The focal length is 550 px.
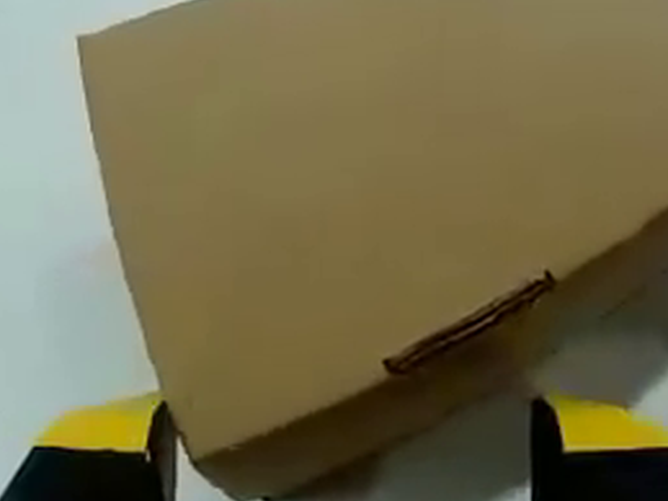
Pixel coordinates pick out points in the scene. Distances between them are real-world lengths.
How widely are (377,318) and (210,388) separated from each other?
0.034 m

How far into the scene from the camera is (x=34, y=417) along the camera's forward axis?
18.4 centimetres

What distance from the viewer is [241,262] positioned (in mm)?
113

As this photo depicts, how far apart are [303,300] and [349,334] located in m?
0.012

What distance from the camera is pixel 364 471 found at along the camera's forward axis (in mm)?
173

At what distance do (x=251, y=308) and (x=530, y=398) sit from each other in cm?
12.3

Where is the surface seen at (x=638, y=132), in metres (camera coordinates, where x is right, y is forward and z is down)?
(0.083, 0.129, -0.029)

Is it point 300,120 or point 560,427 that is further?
point 300,120

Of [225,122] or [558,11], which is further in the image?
[558,11]

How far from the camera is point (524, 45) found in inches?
5.95

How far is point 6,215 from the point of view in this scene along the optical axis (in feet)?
0.797

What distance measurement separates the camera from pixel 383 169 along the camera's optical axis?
124 millimetres

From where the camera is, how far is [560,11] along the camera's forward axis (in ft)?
0.535

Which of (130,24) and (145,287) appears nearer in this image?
(145,287)

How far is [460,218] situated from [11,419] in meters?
0.186

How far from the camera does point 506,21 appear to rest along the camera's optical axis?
15.8 cm

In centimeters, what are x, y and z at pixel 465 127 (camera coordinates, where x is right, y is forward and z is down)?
(3.3, 13.0, -3.0)

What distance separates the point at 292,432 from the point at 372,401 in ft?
0.055

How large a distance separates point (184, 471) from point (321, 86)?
13.5 centimetres

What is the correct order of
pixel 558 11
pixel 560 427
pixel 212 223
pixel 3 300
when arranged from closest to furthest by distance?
pixel 560 427 → pixel 212 223 → pixel 558 11 → pixel 3 300

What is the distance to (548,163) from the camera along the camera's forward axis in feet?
0.403

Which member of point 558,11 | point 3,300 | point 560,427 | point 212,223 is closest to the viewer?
point 560,427

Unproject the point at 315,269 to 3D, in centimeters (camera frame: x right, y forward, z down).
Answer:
(-0.4, 11.1, 0.4)
